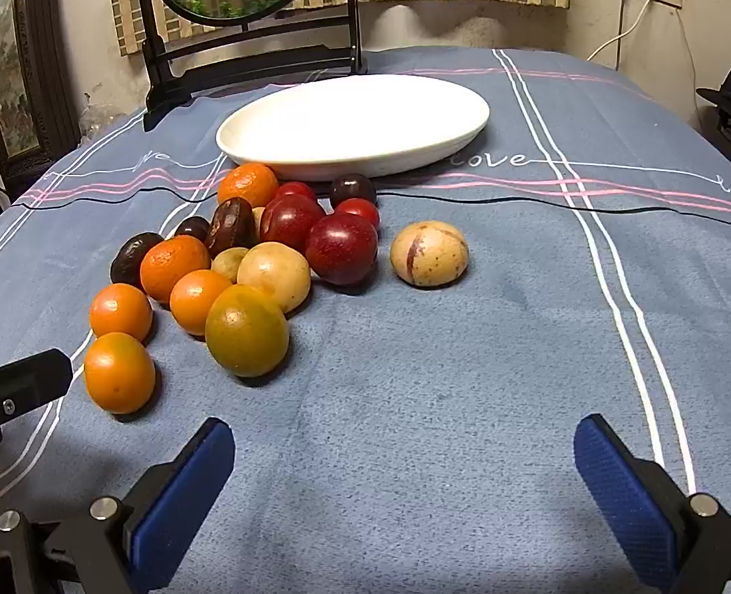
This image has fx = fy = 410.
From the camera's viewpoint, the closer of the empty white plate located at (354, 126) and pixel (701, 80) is the empty white plate located at (354, 126).
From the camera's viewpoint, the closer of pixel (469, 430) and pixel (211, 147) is pixel (469, 430).
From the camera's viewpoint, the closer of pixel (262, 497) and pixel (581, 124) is pixel (262, 497).
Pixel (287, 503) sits 13.4 centimetres from the camera.
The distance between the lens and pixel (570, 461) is 13.1 centimetres.
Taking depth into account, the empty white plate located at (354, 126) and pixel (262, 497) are 35.4 centimetres apart.
